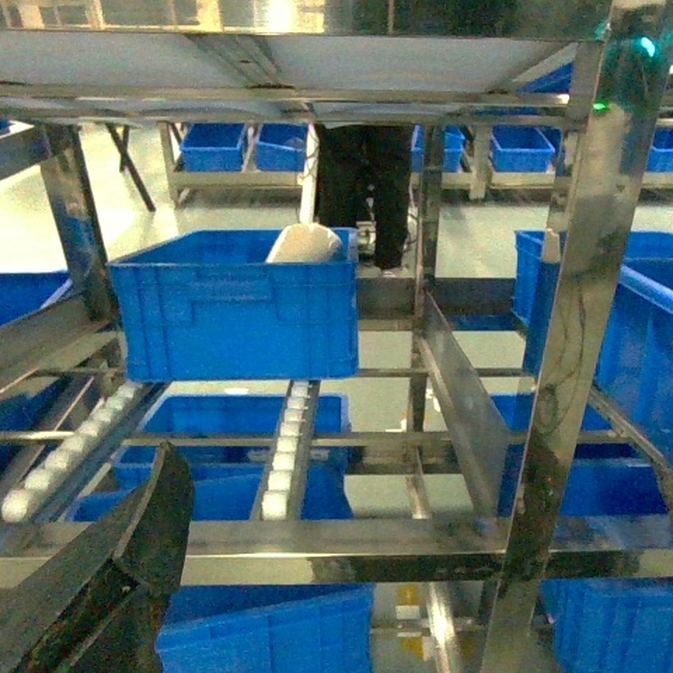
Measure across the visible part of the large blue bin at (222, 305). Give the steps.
Actual size ≈ 30.3 cm
Opposite edges: (121, 306), (355, 304)
Size in the image = √((355 - 121)² + (306 - 304)²) = 234 px
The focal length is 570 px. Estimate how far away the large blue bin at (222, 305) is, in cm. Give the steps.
Distance = focal length × actual size / size in the image = 570 × 30.3 / 234 = 73.8 cm
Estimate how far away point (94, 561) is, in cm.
7.5
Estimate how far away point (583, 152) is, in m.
0.30
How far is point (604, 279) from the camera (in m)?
0.34
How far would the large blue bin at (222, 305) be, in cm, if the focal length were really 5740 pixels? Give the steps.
Distance = focal length × actual size / size in the image = 5740 × 30.3 / 234 = 743.3 cm
